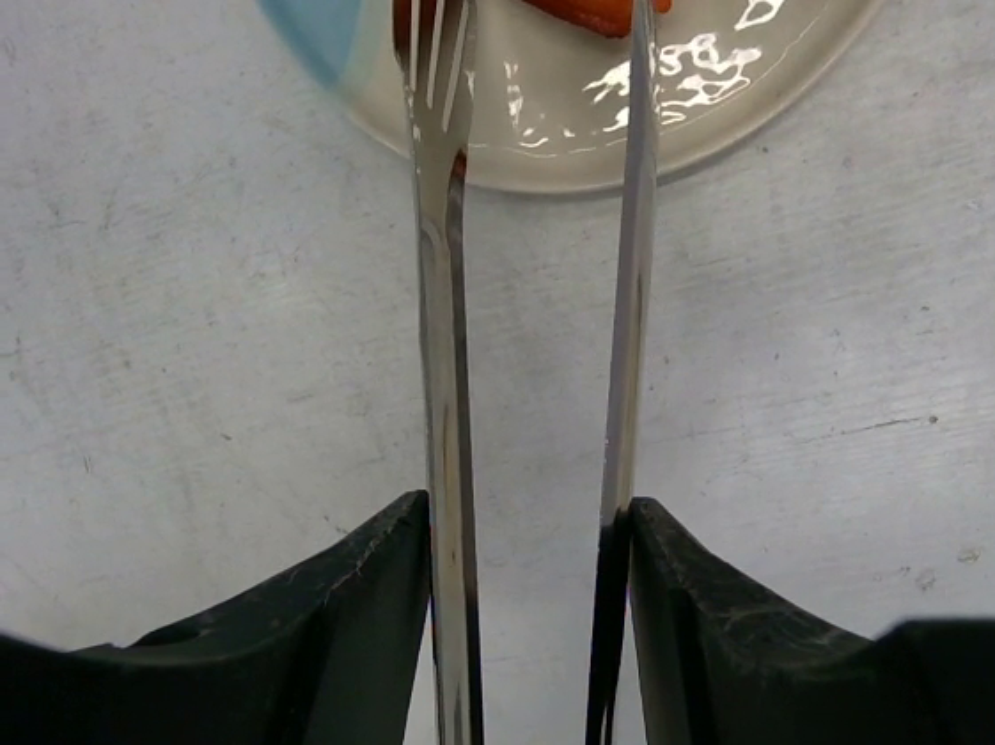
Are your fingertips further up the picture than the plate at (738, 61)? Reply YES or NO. NO
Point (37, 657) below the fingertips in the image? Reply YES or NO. YES
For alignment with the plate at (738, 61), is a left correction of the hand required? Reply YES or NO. NO
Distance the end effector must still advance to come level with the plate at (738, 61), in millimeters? 125
